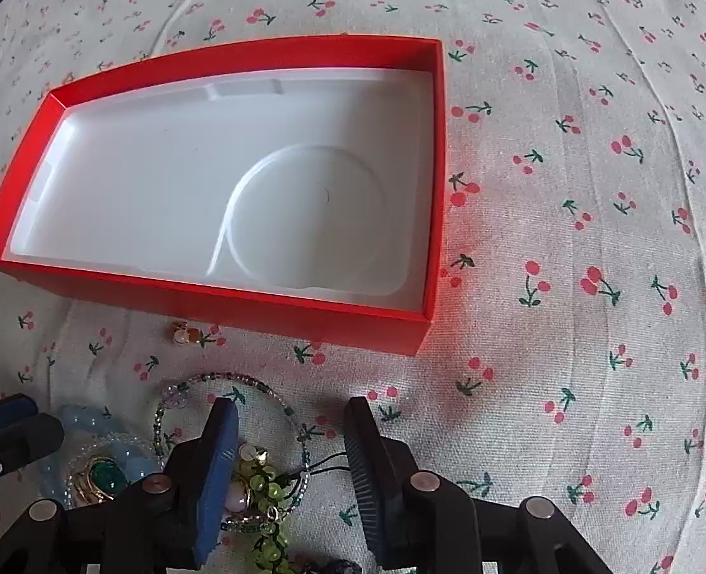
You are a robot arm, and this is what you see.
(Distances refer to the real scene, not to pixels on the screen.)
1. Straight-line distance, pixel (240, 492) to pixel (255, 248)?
around 86 mm
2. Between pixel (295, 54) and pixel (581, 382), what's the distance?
around 152 mm
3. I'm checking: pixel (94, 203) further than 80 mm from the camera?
yes
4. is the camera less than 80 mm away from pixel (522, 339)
no
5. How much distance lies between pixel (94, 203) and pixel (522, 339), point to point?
around 164 mm
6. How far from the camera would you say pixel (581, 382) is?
around 120 mm
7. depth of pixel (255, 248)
around 113 mm
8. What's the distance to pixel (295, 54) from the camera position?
around 118 mm
